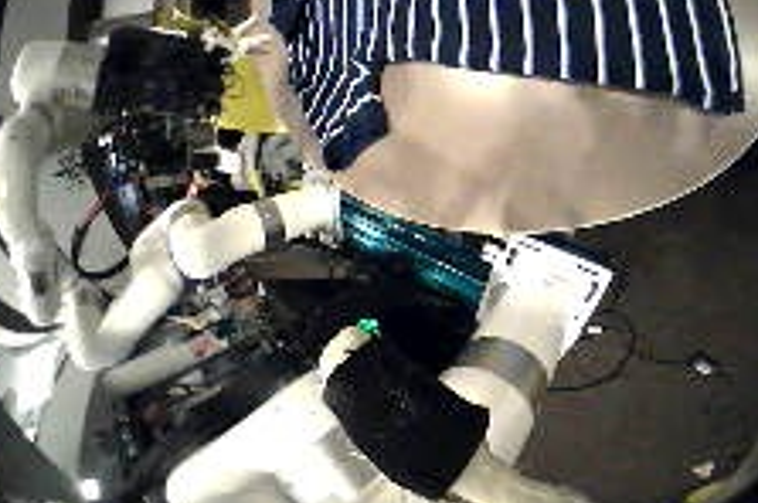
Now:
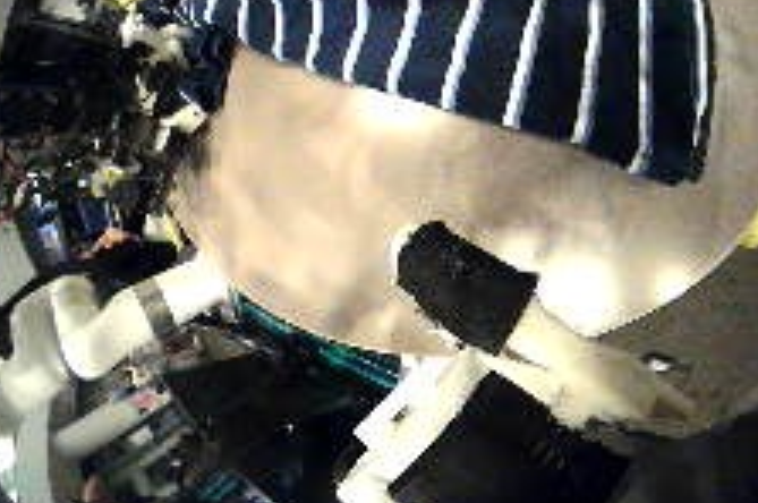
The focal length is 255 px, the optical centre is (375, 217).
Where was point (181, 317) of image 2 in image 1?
[289, 233]
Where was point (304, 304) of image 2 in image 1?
[427, 198]
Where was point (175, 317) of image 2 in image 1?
[286, 231]
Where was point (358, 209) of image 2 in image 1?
[488, 114]
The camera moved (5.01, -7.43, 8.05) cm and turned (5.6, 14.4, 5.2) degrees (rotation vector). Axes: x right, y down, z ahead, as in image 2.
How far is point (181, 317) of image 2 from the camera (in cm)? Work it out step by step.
Same point in image 1: (289, 233)
Lens distortion: too large to triangulate
Depth by eye ≈ 34.5 cm
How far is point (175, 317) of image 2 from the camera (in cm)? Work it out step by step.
Same point in image 1: (286, 231)
Lens distortion: too large to triangulate
Depth by eye ≈ 33.4 cm
